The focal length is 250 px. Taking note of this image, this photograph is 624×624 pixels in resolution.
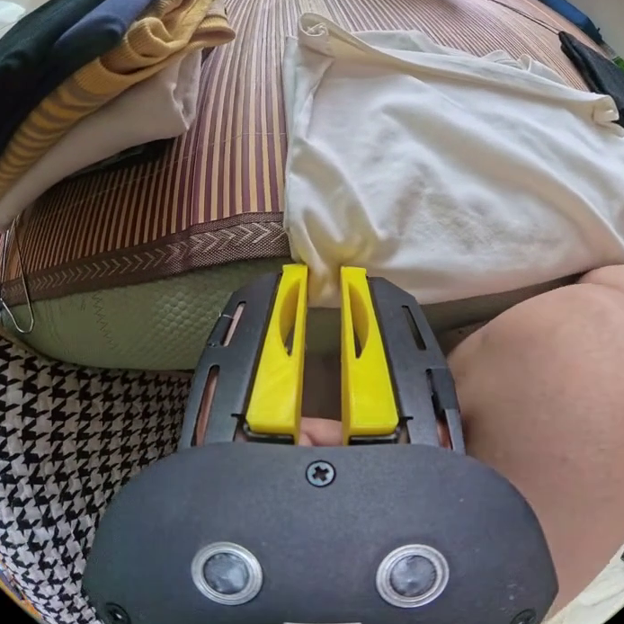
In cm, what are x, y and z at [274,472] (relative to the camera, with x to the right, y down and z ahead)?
(-0.9, 3.7, 5.2)

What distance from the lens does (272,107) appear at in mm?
175

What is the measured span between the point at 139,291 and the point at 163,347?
2.11 inches

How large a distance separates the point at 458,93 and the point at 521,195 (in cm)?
12.9

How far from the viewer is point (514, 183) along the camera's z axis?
0.159m

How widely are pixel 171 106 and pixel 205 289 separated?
0.136 metres

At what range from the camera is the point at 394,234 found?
162 mm

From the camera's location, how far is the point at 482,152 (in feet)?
0.537

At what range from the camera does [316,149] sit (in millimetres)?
154

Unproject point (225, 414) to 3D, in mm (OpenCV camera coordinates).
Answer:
(-25, 29, 67)

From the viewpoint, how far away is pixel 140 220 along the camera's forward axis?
7.49 inches

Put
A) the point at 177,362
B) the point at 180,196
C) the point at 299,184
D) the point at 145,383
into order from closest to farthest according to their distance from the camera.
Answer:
the point at 299,184, the point at 180,196, the point at 177,362, the point at 145,383

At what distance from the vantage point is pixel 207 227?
0.172 meters

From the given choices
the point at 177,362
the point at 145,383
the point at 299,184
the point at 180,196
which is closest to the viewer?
the point at 299,184

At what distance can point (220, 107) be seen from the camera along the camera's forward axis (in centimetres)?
18.2

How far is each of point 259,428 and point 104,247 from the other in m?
0.235

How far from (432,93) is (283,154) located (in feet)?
0.552

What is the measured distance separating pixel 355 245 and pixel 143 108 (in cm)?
17.9

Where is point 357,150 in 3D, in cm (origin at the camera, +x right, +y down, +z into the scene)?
(3.5, -12.5, 16.9)

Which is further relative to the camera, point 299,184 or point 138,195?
point 138,195

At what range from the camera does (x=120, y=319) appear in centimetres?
19.3

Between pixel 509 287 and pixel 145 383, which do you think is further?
pixel 145 383
